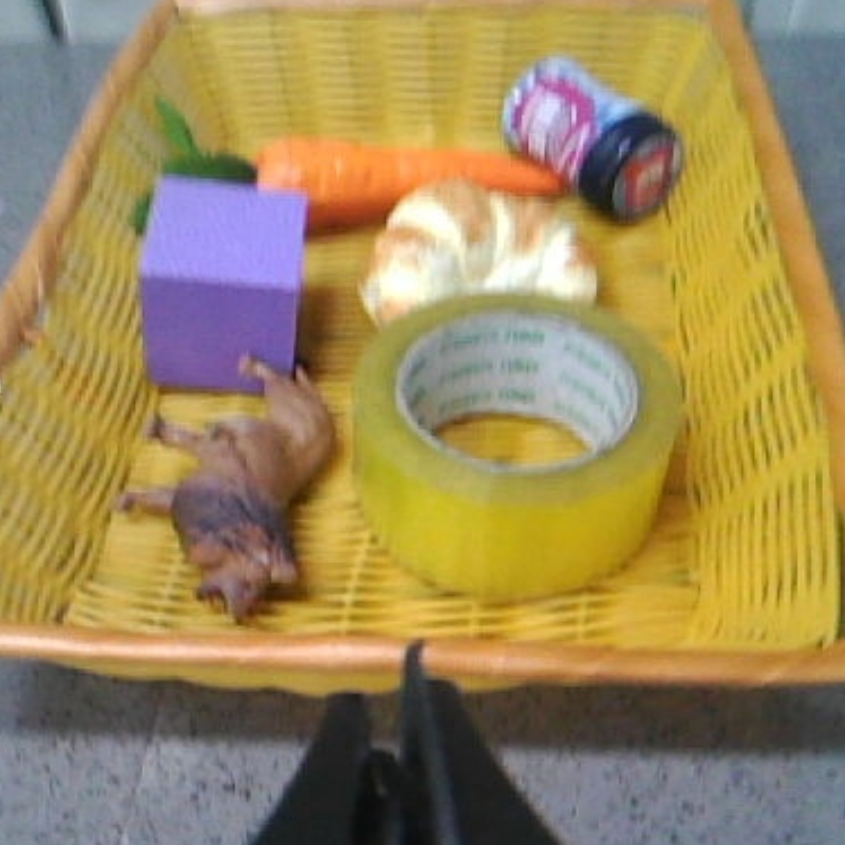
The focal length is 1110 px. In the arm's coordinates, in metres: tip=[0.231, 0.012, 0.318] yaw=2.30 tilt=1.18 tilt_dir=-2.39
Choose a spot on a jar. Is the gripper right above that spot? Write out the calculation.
Jar: at (593, 141)
Where the gripper would land: below the image
Offset right in the image: about 0.084 m
Offset up in the image: about 0.394 m
Image right, in the arm's axes = (cos(yaw), sin(yaw)) = (cos(2.30), sin(2.30)) = (-0.666, 0.746)
Image up, in the arm's axes = (-sin(yaw), cos(yaw)) = (-0.746, -0.666)
Move = offset right * image right + offset up * image up = 0.084 * (-0.666, 0.746) + 0.394 * (-0.746, -0.666) = (-0.350, -0.200) m
Goal = tip + move = (0.231, 0.012) + (-0.350, -0.200) = (-0.119, -0.188) m
Length of the move = sqrt((-0.350)^2 + (-0.200)^2) = 0.403 m
Lined up (within 0.02 m)? 0.403 >= 0.02, so no
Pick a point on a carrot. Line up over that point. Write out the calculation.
Carrot: at (385, 168)
Where the gripper would land: below the image
Offset right in the image: about -0.009 m
Offset up in the image: about 0.400 m
Image right, in the arm's axes = (cos(yaw), sin(yaw)) = (cos(2.30), sin(2.30)) = (-0.666, 0.746)
Image up, in the arm's axes = (-sin(yaw), cos(yaw)) = (-0.746, -0.666)
Move = offset right * image right + offset up * image up = -0.009 * (-0.666, 0.746) + 0.400 * (-0.746, -0.666) = (-0.292, -0.273) m
Goal = tip + move = (0.231, 0.012) + (-0.292, -0.273) = (-0.061, -0.261) m
Length of the move = sqrt((-0.292)^2 + (-0.273)^2) = 0.400 m
Lined up to begin with (within 0.02 m)? 0.400 >= 0.02, so no
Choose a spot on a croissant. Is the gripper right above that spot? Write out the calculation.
Croissant: at (477, 247)
Where the gripper would land: below the image
Offset right in the image: about 0.028 m
Offset up in the image: about 0.332 m
Image right, in the arm's axes = (cos(yaw), sin(yaw)) = (cos(2.30), sin(2.30)) = (-0.666, 0.746)
Image up, in the arm's axes = (-sin(yaw), cos(yaw)) = (-0.746, -0.666)
Move = offset right * image right + offset up * image up = 0.028 * (-0.666, 0.746) + 0.332 * (-0.746, -0.666) = (-0.266, -0.200) m
Goal = tip + move = (0.231, 0.012) + (-0.266, -0.200) = (-0.035, -0.188) m
Length of the move = sqrt((-0.266)^2 + (-0.200)^2) = 0.333 m
Lined up (within 0.02 m)? 0.333 >= 0.02, so no
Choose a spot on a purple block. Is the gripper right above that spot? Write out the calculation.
Purple block: at (222, 279)
Where the gripper would land: below the image
Offset right in the image: about -0.069 m
Offset up in the image: about 0.286 m
Image right, in the arm's axes = (cos(yaw), sin(yaw)) = (cos(2.30), sin(2.30)) = (-0.666, 0.746)
Image up, in the arm's axes = (-sin(yaw), cos(yaw)) = (-0.746, -0.666)
Move = offset right * image right + offset up * image up = -0.069 * (-0.666, 0.746) + 0.286 * (-0.746, -0.666) = (-0.167, -0.242) m
Goal = tip + move = (0.231, 0.012) + (-0.167, -0.242) = (0.064, -0.230) m
Length of the move = sqrt((-0.167)^2 + (-0.242)^2) = 0.294 m
Lined up (within 0.02 m)? 0.294 >= 0.02, so no
